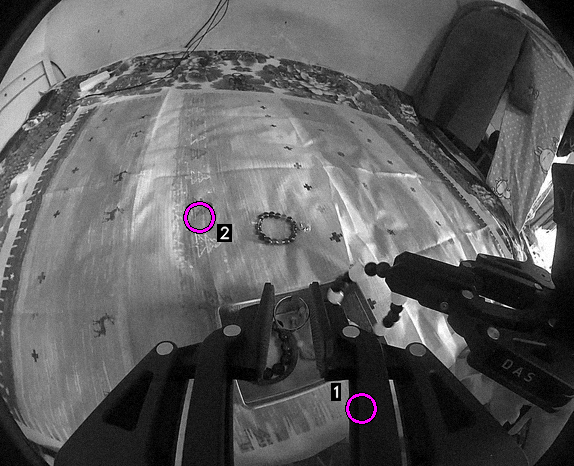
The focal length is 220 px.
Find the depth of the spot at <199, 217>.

From where the picture was taken, the spot at <199, 217> is about 11.5 inches away.

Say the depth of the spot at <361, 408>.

Along the camera's viewing axis, the spot at <361, 408> is 1.7 inches out.

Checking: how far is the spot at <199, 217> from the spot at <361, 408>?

As the crow flies, the spot at <199, 217> to the spot at <361, 408> is 11.8 inches.

